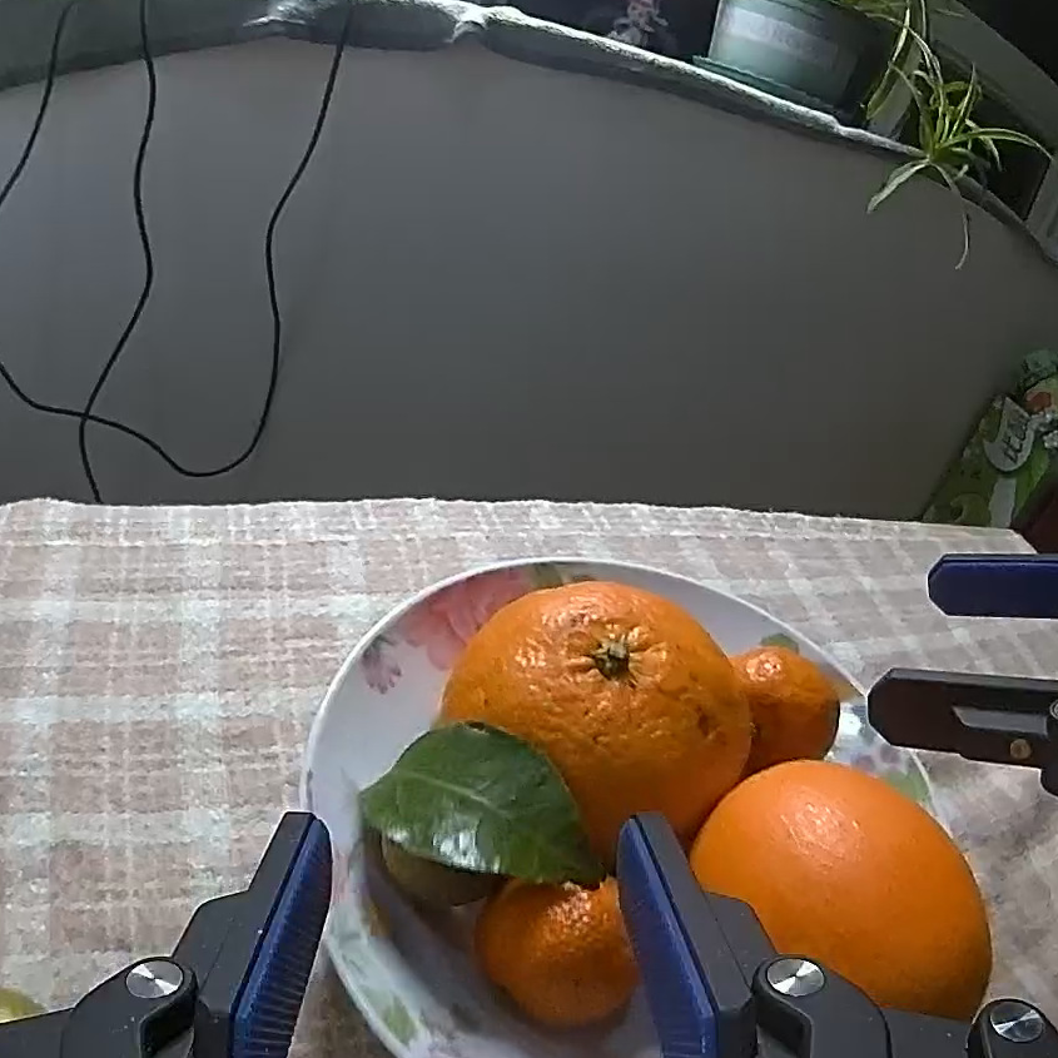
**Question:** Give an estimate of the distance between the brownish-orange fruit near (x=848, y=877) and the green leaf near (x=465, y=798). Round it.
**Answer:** 8 cm.

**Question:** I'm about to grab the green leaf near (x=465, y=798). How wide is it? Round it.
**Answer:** 4 cm.

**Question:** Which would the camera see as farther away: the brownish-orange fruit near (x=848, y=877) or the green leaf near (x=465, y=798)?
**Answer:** The green leaf.

